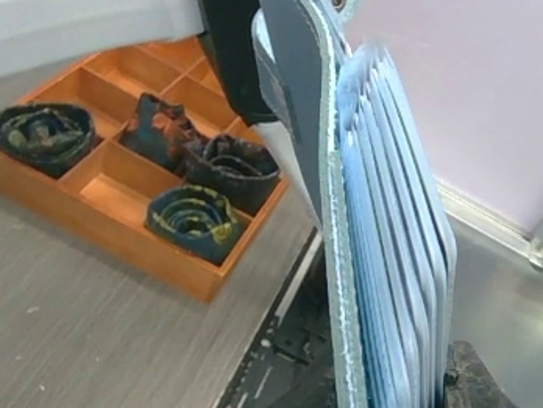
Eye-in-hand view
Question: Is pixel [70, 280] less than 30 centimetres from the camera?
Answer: No

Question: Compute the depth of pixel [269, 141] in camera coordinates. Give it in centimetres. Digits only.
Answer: 48.3

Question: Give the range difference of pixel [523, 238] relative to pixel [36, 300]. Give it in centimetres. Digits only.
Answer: 30.8

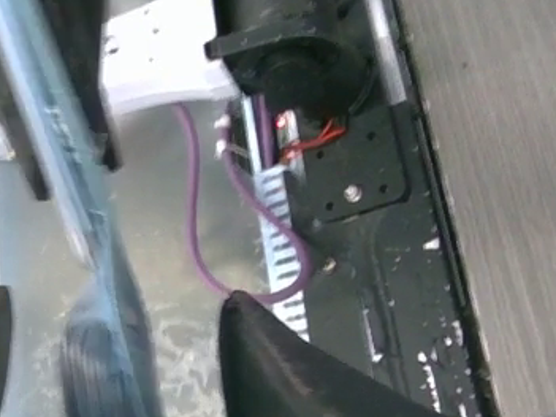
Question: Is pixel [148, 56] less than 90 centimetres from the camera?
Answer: Yes

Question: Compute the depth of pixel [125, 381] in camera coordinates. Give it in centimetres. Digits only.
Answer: 10.1

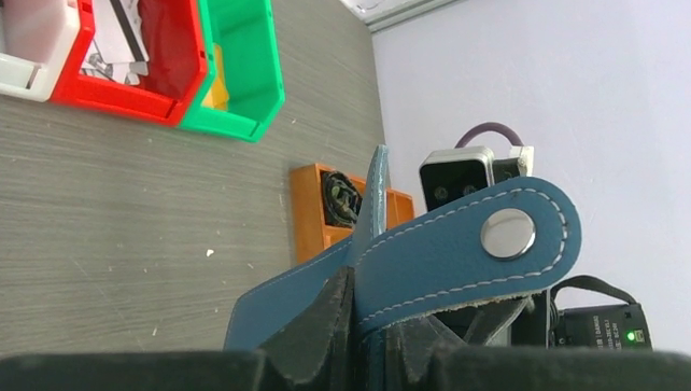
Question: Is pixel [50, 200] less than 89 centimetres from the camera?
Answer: Yes

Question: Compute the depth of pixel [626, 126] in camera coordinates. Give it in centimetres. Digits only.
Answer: 80.0

